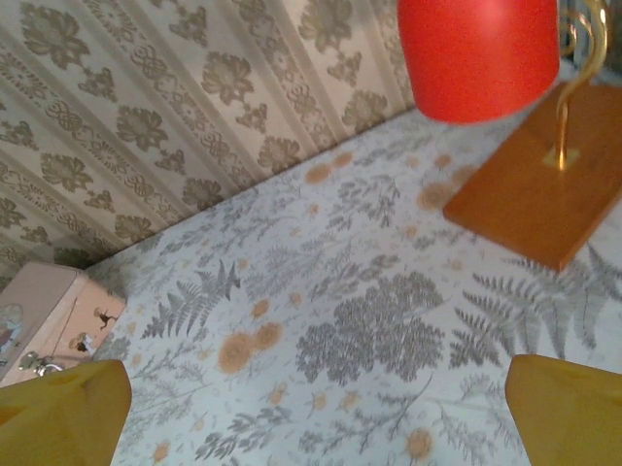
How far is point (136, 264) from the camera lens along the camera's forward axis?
24.05 inches

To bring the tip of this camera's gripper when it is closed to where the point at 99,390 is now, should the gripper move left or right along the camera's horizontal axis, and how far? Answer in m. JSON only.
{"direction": "left", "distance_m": 0.048}

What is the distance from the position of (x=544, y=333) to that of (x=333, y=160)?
34.6 cm

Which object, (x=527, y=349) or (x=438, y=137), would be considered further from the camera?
(x=438, y=137)

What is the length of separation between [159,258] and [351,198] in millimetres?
318

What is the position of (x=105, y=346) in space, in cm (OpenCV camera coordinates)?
(-28.9, 15.8, 52.2)

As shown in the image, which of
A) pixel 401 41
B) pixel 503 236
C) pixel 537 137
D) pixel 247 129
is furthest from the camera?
pixel 247 129

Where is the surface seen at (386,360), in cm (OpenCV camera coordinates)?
(6.5, 11.4, 33.8)

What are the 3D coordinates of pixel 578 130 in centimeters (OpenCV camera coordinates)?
(26.3, -10.1, 37.2)

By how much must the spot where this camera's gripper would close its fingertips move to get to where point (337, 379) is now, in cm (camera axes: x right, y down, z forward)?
(2.1, 9.9, 25.5)

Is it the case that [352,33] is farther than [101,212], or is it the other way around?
[101,212]

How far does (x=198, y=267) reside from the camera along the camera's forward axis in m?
0.54

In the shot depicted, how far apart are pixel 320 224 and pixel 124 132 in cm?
29.8

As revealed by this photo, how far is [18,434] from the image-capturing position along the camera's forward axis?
2.42 inches

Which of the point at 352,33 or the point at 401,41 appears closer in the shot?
the point at 401,41

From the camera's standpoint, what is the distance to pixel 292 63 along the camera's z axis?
19.00 inches

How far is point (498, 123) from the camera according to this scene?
44.9 cm

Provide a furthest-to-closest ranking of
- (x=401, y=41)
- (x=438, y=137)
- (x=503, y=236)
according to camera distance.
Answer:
(x=438, y=137)
(x=503, y=236)
(x=401, y=41)

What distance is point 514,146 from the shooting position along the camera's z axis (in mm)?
396

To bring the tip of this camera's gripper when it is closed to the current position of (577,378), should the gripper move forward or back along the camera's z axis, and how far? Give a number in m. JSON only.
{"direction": "back", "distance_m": 0.017}

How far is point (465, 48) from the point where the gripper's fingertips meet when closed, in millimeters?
181

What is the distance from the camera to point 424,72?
0.717 ft

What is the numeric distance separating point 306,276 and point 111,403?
35.4 cm

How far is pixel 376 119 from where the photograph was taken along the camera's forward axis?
1.822 ft

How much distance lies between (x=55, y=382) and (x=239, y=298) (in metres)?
0.39

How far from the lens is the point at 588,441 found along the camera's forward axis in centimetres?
6.8

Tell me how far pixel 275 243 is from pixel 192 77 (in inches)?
9.25
